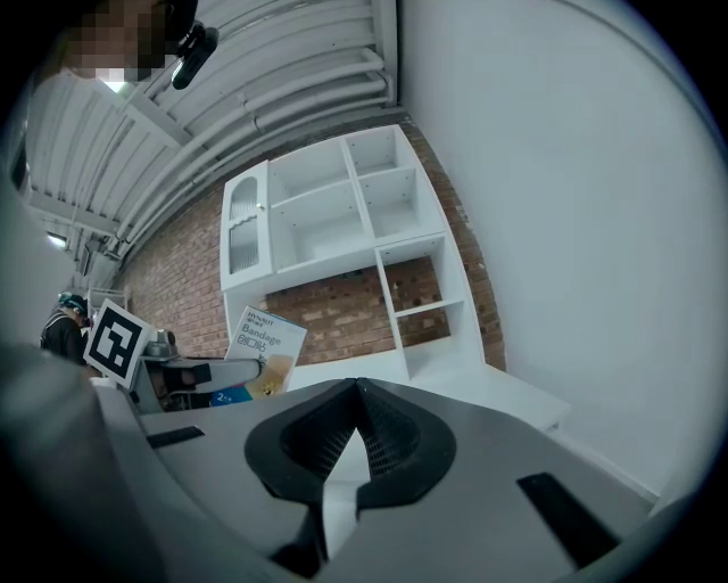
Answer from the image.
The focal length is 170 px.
Tell me how far into the scene the spot at pixel (295,343) sits, measured from the camera. Answer in mm. approx. 219 millimeters
Report the depth value at the box located at (265,345). Answer in mm. approx. 200 millimeters
Where along the depth axis is the spot at pixel (325,161), counting from the camera? Answer in mm. approx. 816 millimeters
Compute the depth of the spot at pixel (419,362) in camera coordinates. Answer in mm. approx. 708 millimeters
What's the depth to the spot at pixel (256,301)? Answer in mm. approx. 874 millimeters
